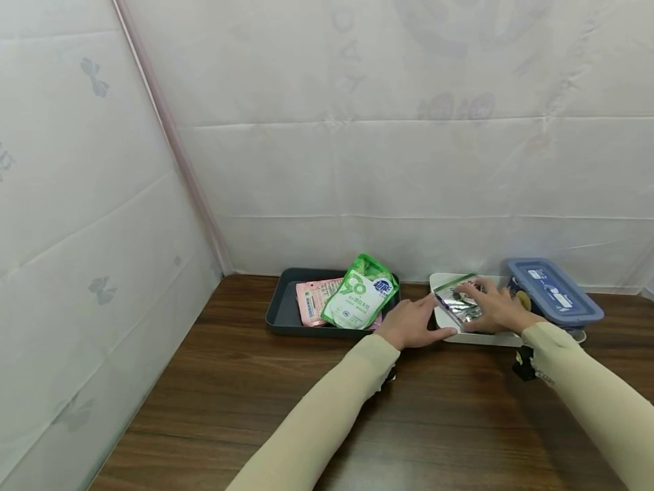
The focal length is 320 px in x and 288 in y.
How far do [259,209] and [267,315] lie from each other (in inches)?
9.35

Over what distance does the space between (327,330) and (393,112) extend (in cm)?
44.9

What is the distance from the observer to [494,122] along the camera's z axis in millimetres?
486

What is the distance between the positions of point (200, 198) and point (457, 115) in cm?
50.0

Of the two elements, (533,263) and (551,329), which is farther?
(533,263)

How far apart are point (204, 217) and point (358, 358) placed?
0.457m

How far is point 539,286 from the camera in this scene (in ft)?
1.955

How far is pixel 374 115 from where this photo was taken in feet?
1.642

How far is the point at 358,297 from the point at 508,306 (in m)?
0.267

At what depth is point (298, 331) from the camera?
2.093 feet

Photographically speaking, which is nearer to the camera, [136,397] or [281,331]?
[136,397]

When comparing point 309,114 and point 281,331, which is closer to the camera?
point 309,114

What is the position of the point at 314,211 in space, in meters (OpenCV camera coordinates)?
(-0.025, -0.075, 0.642)

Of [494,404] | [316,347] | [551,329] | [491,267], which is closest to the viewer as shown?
[551,329]

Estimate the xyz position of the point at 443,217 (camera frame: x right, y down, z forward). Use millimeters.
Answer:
(232, -62, 624)

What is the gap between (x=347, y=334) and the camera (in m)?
0.633

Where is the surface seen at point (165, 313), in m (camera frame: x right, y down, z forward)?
(-0.285, 0.135, 0.588)

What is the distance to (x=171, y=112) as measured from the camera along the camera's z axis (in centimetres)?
53.2

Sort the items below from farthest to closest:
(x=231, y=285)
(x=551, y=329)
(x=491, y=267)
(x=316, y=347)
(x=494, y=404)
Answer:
(x=231, y=285)
(x=491, y=267)
(x=316, y=347)
(x=494, y=404)
(x=551, y=329)

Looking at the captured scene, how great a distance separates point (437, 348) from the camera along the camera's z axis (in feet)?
2.026

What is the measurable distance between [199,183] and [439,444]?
2.061 ft

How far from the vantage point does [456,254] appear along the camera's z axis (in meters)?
0.685

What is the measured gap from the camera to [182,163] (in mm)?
603
